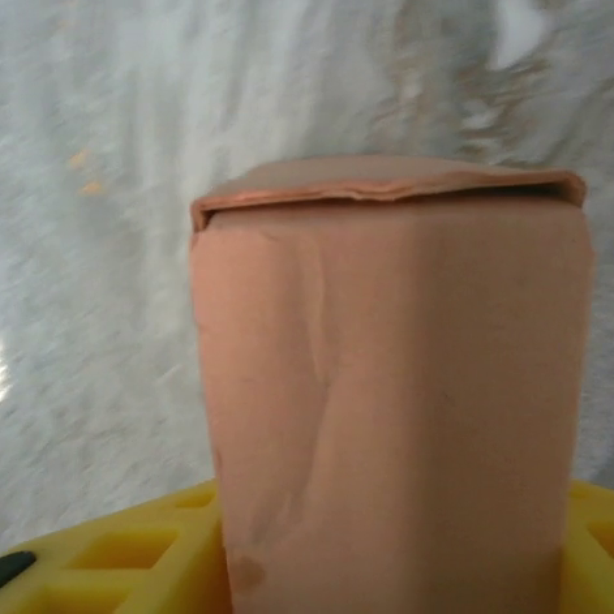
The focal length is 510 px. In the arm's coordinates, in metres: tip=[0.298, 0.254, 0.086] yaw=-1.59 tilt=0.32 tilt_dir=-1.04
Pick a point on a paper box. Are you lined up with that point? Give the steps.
Paper box: at (391, 304)
Where the gripper would land: (314, 354)
Error right in the image ≈ -0.006 m, ignoring height (the point only appears right of the landing spot because of the viewpoint)
Error up in the image ≈ 0.045 m
Image right, in the arm's axes = (cos(yaw), sin(yaw)) = (cos(-1.59), sin(-1.59)) = (-0.019, -1.000)
Image up, in the arm's axes = (-sin(yaw), cos(yaw)) = (1.000, -0.019)
Move = error right × image right + error up × image up = -0.006 × (-0.019, -1.000) + 0.045 × (1.000, -0.019) = (0.045, 0.005) m
Goal = tip + move = (0.298, 0.254) + (0.045, 0.005) = (0.343, 0.259) m
Distance to move = √(0.045² + 0.005²) = 0.045 m
Lined up (within 0.02 m)? 0.045 ≥ 0.02, so no
